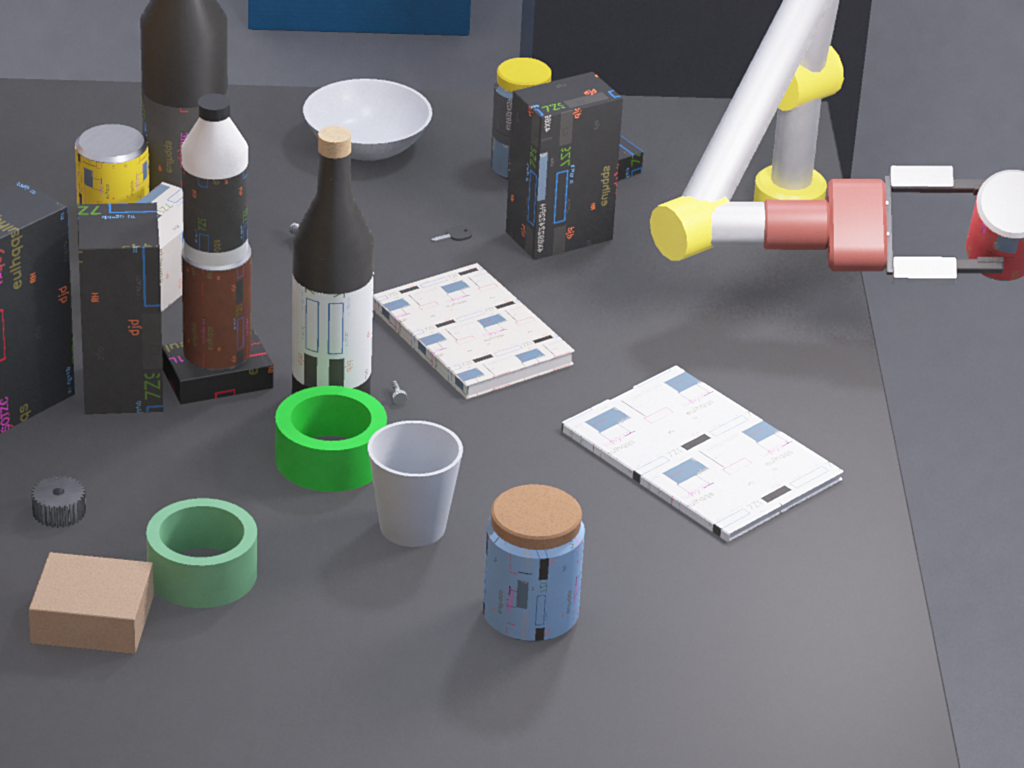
Q1. What's the camera depth reading for the gear at 58,501?
A1. 2.97 m

Q2. How much distance lies between the box at 216,382 and the gear at 58,501, point to point?
A2. 0.24 m

Q3. From where this photo was taken, how far away is the box at 216,382?
A3. 3.15 m

Q4. camera to the point at 238,360 distance pls
A4. 3.15 m

Q5. Distance, the point at 515,218 to the point at 849,140?
A5. 1.20 m

Q6. Please report the distance between the lens and the point at 555,609.
A6. 2.85 m

Q7. How far are the point at 159,380 and the point at 447,641 from each other?
A7. 0.44 m

Q8. Depth of the point at 644,653 from the viewer?
A8. 2.87 m

